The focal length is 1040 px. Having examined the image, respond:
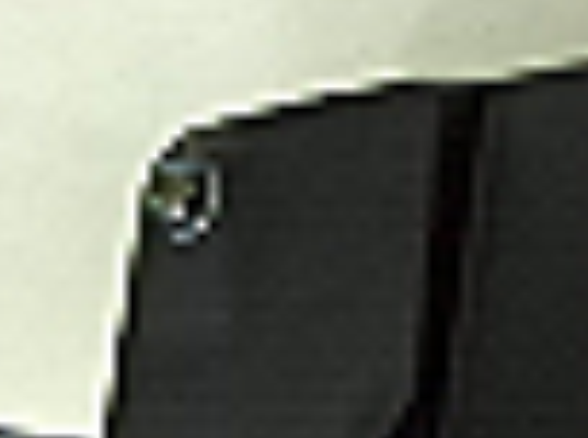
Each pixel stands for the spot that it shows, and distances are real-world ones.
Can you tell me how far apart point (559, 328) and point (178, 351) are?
0.239 metres

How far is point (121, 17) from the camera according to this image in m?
1.159

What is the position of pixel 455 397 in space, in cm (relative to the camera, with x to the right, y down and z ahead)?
(8.5, 9.4, 54.2)

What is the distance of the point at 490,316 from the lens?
55.2cm

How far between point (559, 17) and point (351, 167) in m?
0.334

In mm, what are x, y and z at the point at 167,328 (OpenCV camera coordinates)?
(-75, 67, 659)

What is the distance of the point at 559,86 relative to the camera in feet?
1.906

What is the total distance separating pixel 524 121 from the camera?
586mm

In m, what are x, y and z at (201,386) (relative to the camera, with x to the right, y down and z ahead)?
(-0.052, 0.098, 0.628)

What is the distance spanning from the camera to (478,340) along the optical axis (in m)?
0.552

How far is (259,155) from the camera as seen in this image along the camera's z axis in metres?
0.647

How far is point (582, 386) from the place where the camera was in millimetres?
503

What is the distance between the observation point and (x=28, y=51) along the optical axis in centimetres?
124.6

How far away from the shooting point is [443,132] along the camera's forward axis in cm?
57.4
